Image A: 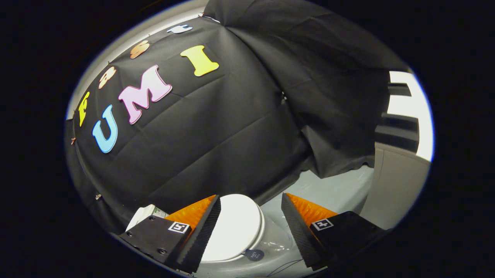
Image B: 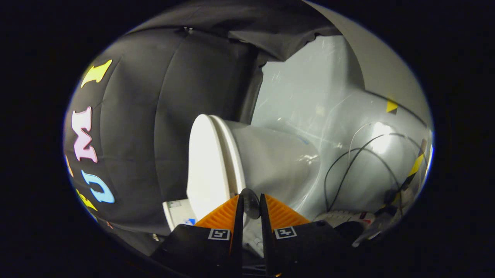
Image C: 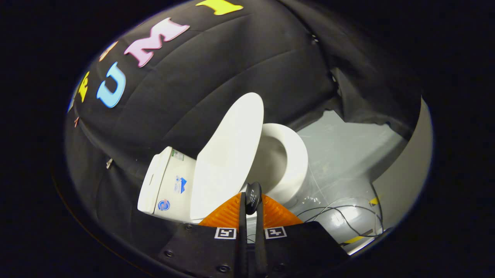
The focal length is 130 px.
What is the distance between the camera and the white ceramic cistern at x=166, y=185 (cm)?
Around 41.2 cm.
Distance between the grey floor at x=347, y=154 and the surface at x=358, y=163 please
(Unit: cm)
Roughly 6.7 cm.
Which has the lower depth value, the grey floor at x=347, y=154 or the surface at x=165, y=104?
The grey floor at x=347, y=154, it seems.
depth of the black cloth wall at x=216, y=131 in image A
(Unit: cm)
Estimated at 67.7 cm.
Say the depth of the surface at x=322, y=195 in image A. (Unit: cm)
48.9 cm from the camera.
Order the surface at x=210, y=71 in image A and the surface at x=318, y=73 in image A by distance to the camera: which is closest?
That's the surface at x=318, y=73 in image A.
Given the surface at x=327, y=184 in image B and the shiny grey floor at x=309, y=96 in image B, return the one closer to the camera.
Looks like the surface at x=327, y=184 in image B.
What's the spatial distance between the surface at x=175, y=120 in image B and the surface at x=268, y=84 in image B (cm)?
Around 48.5 cm, point to point.
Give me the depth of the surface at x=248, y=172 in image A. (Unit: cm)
76.3 cm or so.
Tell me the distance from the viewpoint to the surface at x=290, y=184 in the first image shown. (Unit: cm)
About 73.7 cm.
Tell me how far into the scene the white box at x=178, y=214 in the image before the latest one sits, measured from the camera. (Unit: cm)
About 40.9 cm.
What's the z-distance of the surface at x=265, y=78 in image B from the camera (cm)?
Approximately 48.9 cm.
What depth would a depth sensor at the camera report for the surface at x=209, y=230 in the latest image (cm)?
That's 6.2 cm.
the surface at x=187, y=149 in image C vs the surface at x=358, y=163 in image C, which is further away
I think the surface at x=187, y=149 in image C.
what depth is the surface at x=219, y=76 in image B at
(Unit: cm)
The surface at x=219, y=76 in image B sits about 57.2 cm away.
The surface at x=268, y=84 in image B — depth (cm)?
It's roughly 47.6 cm from the lens.
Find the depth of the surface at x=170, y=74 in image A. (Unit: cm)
Roughly 53.3 cm from the viewpoint.
